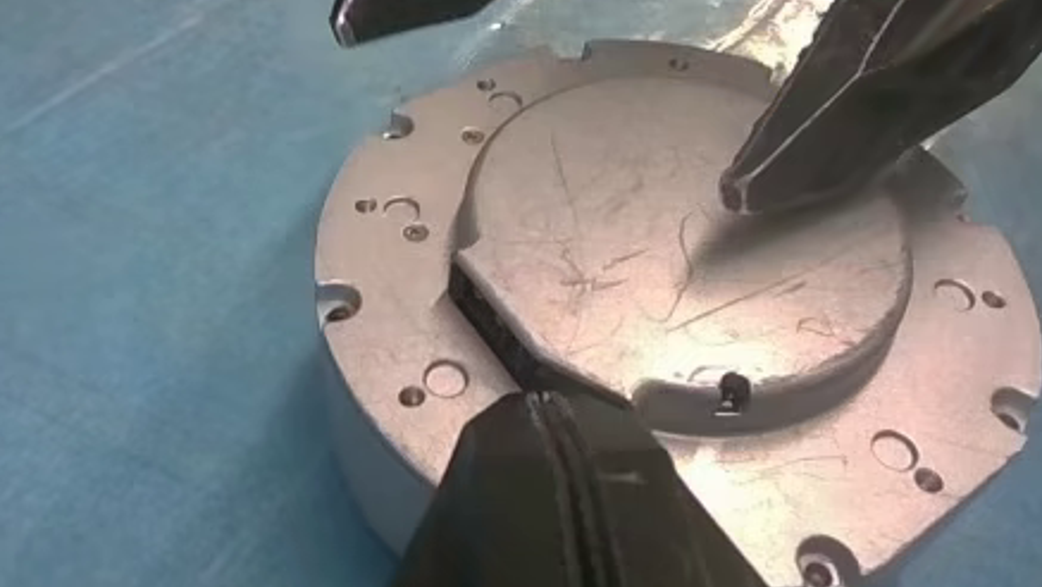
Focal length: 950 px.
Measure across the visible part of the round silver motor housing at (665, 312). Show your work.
Actual size ≈ 9.2 cm
Edges: (316, 269), (1040, 360)
Size in the image = √((1040 − 316)² + (360 − 269)²) = 730 px
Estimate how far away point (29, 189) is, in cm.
18.4
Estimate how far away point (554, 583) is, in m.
0.065
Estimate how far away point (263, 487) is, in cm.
14.0
